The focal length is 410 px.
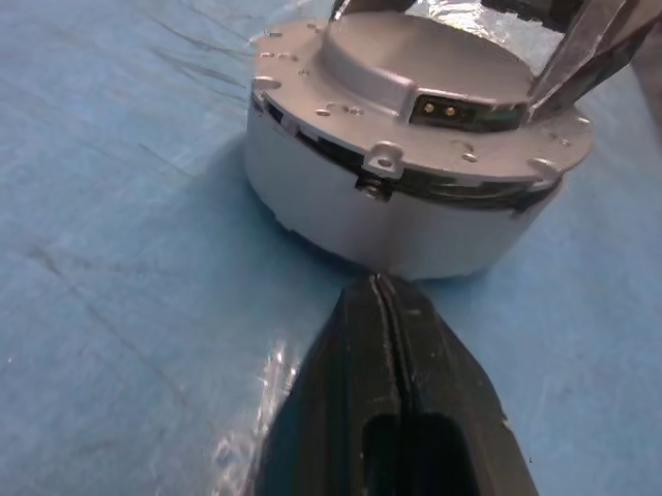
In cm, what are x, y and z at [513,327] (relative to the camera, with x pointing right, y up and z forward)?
(5.2, -2.2, 11.6)

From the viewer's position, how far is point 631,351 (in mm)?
123

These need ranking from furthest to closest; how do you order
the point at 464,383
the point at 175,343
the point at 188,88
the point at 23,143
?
the point at 188,88 → the point at 23,143 → the point at 175,343 → the point at 464,383

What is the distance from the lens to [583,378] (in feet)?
0.364

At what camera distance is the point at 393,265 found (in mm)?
105

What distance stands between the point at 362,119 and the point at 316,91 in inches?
0.58

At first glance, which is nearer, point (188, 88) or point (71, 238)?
point (71, 238)

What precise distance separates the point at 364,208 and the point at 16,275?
78 millimetres

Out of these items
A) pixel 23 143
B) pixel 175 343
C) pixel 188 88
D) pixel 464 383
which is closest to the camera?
pixel 464 383

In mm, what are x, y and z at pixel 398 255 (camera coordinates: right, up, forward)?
(17, -1, 102)

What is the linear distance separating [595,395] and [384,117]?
9.2 cm

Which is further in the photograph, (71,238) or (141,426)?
(71,238)

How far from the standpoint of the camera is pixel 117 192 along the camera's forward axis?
0.358 ft

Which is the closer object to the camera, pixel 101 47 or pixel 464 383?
pixel 464 383

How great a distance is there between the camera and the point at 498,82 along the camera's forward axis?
9.9 cm

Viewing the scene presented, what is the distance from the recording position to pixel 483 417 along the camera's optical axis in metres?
0.060

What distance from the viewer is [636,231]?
172mm

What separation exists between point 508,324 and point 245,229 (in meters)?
0.079

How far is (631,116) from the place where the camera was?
267 millimetres

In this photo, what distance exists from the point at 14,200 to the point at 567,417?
0.483 feet

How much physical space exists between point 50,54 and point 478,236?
0.152m

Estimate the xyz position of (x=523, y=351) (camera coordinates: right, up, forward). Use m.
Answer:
(0.052, -0.028, 0.111)

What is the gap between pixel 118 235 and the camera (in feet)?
0.331
